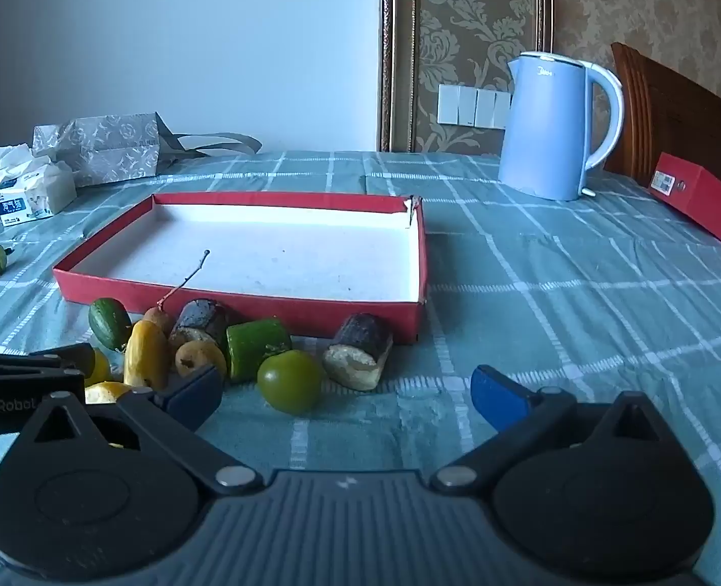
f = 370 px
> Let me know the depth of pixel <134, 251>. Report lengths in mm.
Estimated at 351 mm.
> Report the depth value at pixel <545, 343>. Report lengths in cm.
It's roughly 25.6 cm from the lens.
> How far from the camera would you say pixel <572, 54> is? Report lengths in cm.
71.5 cm from the camera.
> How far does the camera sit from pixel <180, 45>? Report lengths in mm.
Approximately 673 mm.
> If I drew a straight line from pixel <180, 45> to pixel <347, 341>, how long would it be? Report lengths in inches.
About 34.1 in.
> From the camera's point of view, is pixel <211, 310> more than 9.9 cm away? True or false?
True
